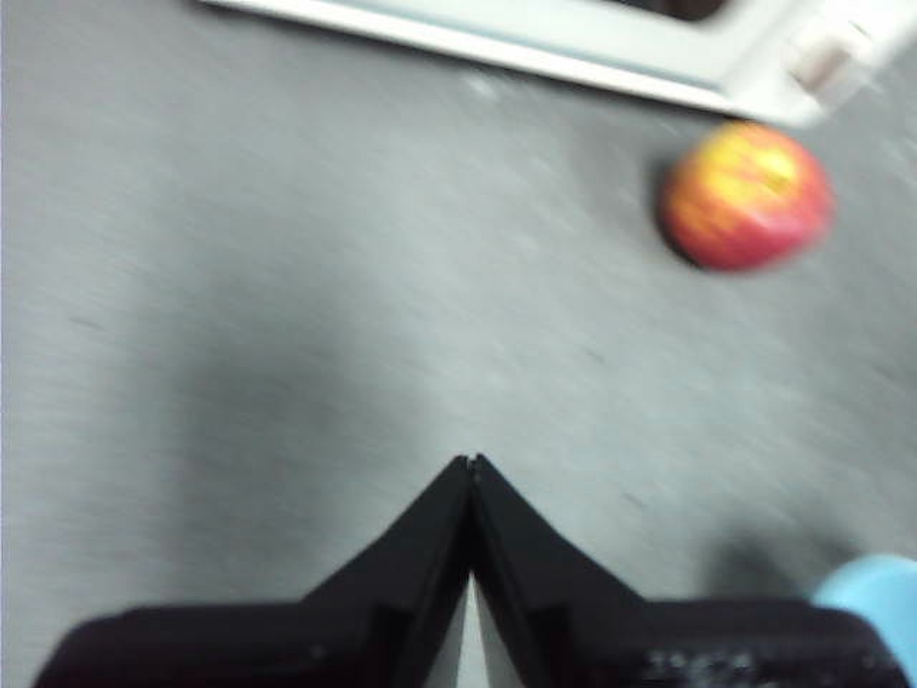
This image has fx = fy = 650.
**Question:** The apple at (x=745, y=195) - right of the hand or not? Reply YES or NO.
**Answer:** YES

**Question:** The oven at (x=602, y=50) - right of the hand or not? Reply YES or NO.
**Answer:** YES

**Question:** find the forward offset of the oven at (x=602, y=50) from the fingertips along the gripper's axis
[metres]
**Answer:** 0.268 m

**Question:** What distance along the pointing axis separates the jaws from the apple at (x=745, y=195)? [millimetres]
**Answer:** 212 mm

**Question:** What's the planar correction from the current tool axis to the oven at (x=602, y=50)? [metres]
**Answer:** 0.071 m to the right, 0.097 m up

